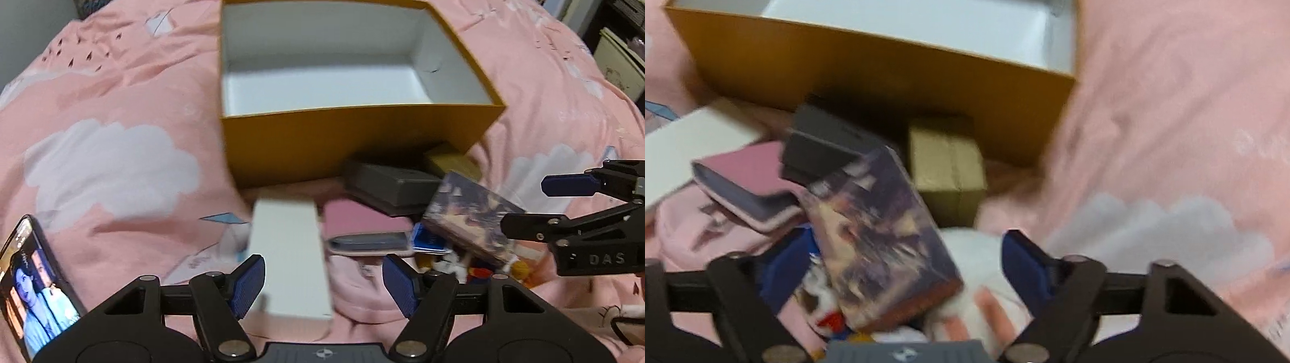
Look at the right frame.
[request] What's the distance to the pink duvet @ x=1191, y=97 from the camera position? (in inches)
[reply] I'd estimate 9.0 in.
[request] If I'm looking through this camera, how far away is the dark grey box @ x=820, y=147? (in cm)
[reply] 25.5 cm.
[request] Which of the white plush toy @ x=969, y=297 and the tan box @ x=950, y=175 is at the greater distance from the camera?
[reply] The tan box is more distant.
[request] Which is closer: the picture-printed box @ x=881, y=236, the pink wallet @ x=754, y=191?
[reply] Should be the picture-printed box.
